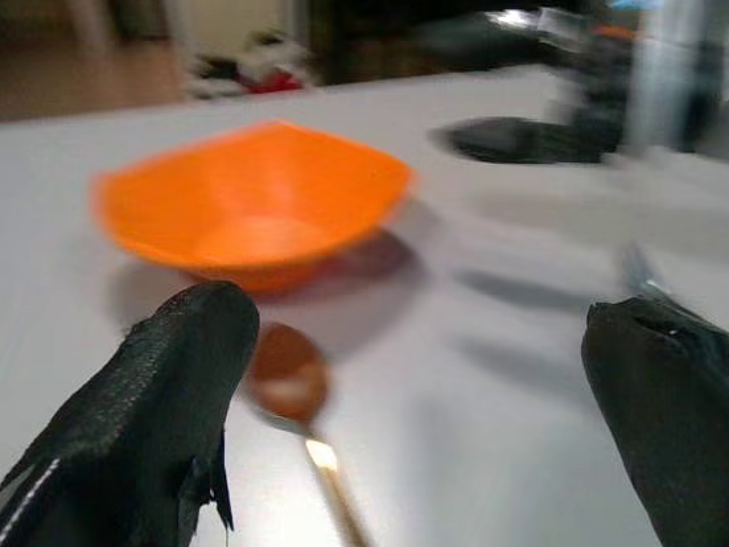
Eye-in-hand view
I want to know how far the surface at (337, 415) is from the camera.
The surface at (337, 415) sits 24.1 cm from the camera.
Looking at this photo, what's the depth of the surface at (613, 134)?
From the lens, the surface at (613, 134) is about 21.6 cm away.
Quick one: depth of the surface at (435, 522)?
In this image, the depth of the surface at (435, 522) is roughly 20.4 cm.
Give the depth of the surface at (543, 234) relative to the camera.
The surface at (543, 234) has a depth from the camera of 36.5 cm.
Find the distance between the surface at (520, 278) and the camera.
From the viewpoint of this photo, the surface at (520, 278) is 32.6 cm away.
